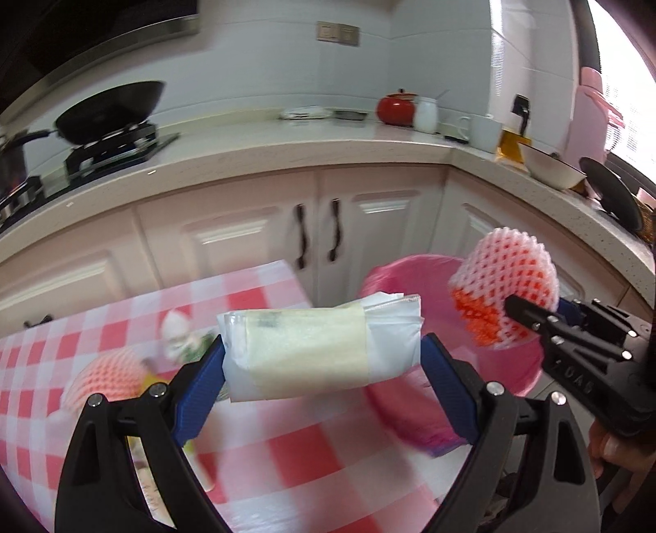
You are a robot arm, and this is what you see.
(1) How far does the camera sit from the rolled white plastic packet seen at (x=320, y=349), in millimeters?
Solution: 102 mm
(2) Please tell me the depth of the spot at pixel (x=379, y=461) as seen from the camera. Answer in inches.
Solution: 7.3 in
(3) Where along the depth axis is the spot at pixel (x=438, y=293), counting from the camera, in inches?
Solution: 14.3 in
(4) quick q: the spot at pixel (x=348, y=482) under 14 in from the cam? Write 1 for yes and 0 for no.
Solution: 1
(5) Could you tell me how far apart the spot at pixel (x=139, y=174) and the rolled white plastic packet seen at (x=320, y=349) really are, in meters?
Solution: 0.313 m
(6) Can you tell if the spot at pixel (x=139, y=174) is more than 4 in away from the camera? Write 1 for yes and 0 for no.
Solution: 1
